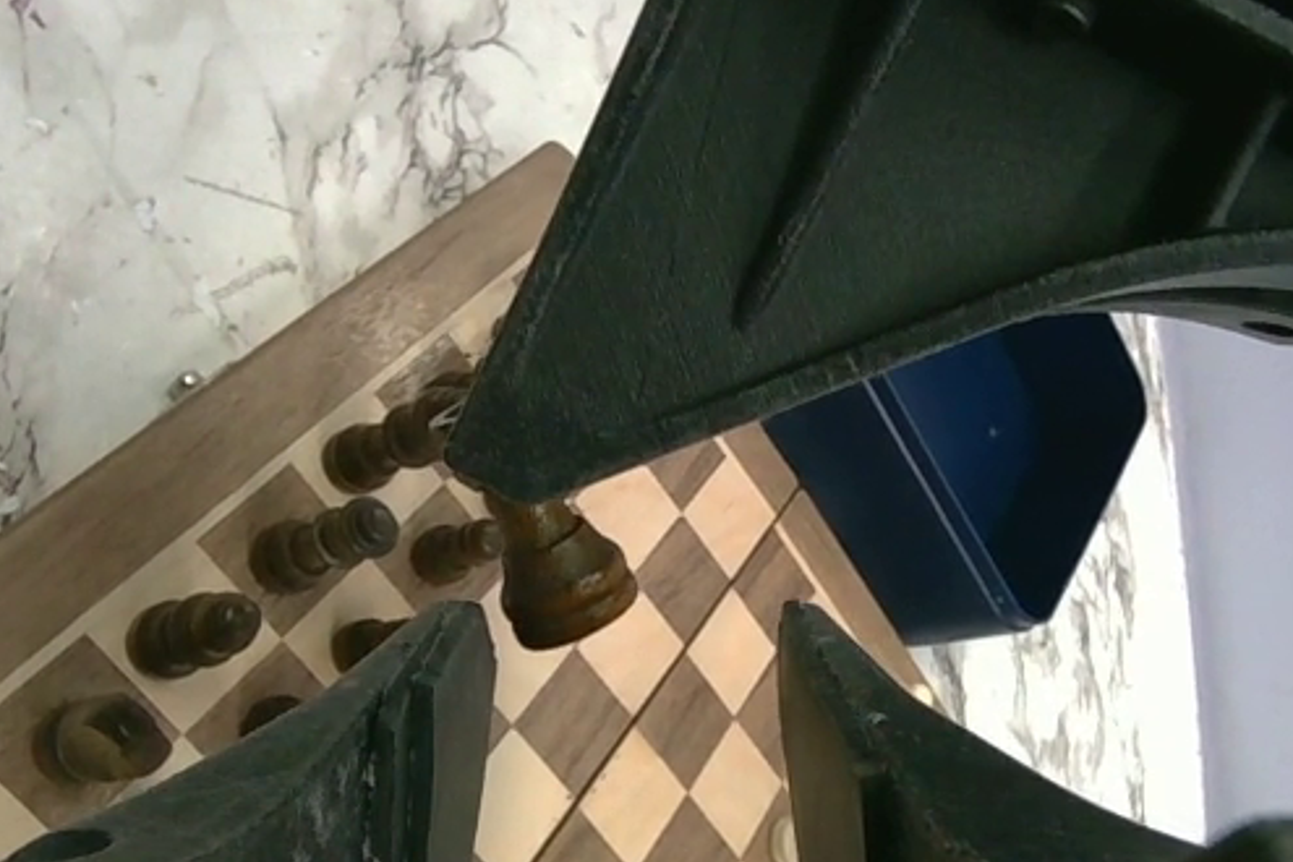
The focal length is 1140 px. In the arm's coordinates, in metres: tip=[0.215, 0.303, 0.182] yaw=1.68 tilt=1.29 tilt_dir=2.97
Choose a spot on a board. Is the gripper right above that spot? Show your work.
Board: at (636, 769)
Spot straight below the gripper: (195, 712)
Gap right in the picture ≈ 0.126 m
Gap up in the picture ≈ -0.008 m
Picture right, in the arm's axes = (cos(yaw), sin(yaw)) = (cos(1.68), sin(1.68)) = (-0.109, 0.994)
Picture up, in the arm's axes = (-sin(yaw), cos(yaw)) = (-0.994, -0.109)
Move = gap right × picture right + gap up × picture up = 0.126 × (-0.109, 0.994) + (-0.008) × (-0.994, -0.109) = (-0.006, 0.126) m
New position = tip + move = (0.215, 0.303) + (-0.006, 0.126) = (0.209, 0.429) m
Length of the move = √((-0.006)² + 0.126²) = 0.126 m
Lined up (within 0.02 m)? 0.126 ≥ 0.02, so no
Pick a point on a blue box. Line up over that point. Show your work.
Blue box: at (1006, 421)
Spot straight below the gripper: (195, 712)
Gap right in the picture ≈ 0.382 m
Gap up in the picture ≈ 0.168 m
Picture right, in the arm's axes = (cos(yaw), sin(yaw)) = (cos(1.68), sin(1.68)) = (-0.109, 0.994)
Picture up, in the arm's axes = (-sin(yaw), cos(yaw)) = (-0.994, -0.109)
Move = gap right × picture right + gap up × picture up = 0.382 × (-0.109, 0.994) + 0.168 × (-0.994, -0.109) = (-0.209, 0.361) m
New position = tip + move = (0.215, 0.303) + (-0.209, 0.361) = (0.006, 0.664) m
Length of the move = √((-0.209)² + 0.361²) = 0.417 m
Already lined up (within 0.02 m)? 0.417 ≥ 0.02, so no
